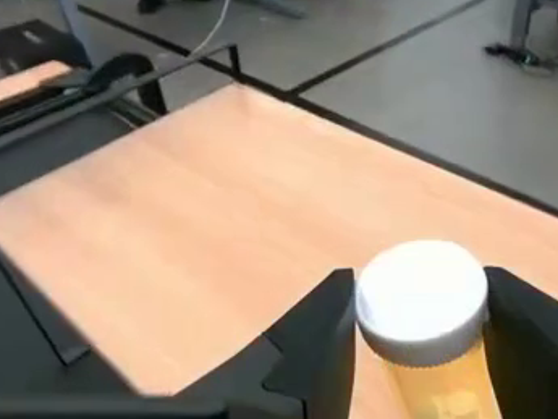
Question: Which sits further from the lens, pixel (243, 39) or pixel (463, 301)?
Answer: pixel (243, 39)

Question: Determine the distance from pixel (243, 39) to pixel (193, 83). [metres] Round it. Number only.
Answer: 0.5

Question: Compute the depth of pixel (411, 41) in camera coordinates. [metres] Round it. Number only.
Answer: 2.8

